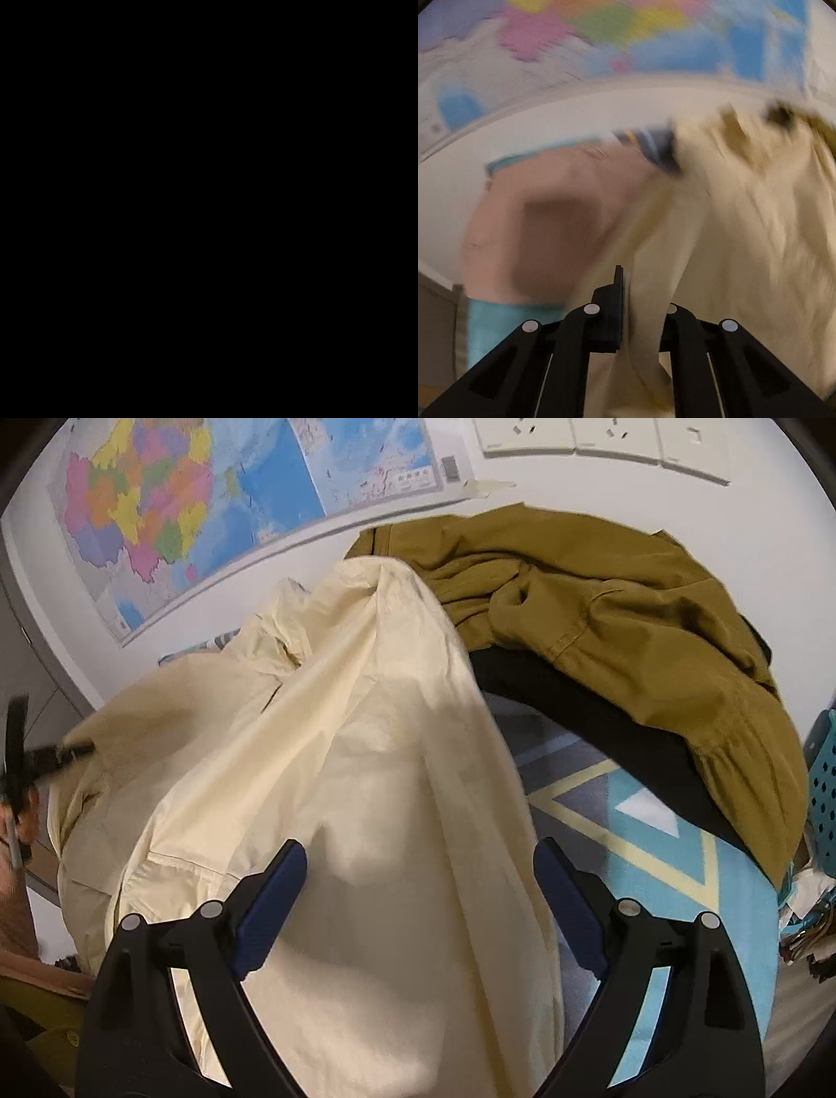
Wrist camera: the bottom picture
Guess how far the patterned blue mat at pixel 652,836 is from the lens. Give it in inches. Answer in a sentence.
Relative to the camera, the patterned blue mat at pixel 652,836 sits at a depth of 5.8 inches.

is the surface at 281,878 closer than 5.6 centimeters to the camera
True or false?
false

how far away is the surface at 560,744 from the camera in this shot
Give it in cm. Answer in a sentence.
From where the picture was taken, the surface at 560,744 is about 20.7 centimeters away.

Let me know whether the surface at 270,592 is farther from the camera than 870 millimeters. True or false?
false

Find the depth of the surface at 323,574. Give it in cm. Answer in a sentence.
In camera coordinates, the surface at 323,574 has a depth of 32.9 centimeters.

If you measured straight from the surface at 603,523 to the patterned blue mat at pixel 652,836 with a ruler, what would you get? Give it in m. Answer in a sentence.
Between the surface at 603,523 and the patterned blue mat at pixel 652,836, the distance is 0.246 meters.

